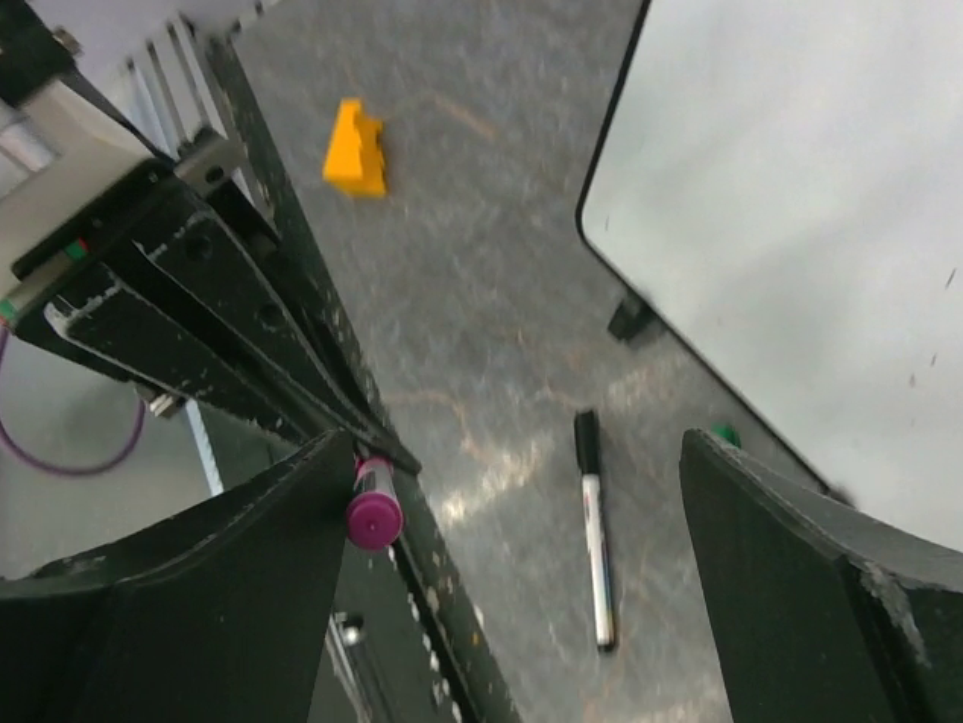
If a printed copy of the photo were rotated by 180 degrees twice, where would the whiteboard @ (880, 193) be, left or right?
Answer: Right.
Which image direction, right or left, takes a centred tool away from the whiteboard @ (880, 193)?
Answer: Left.
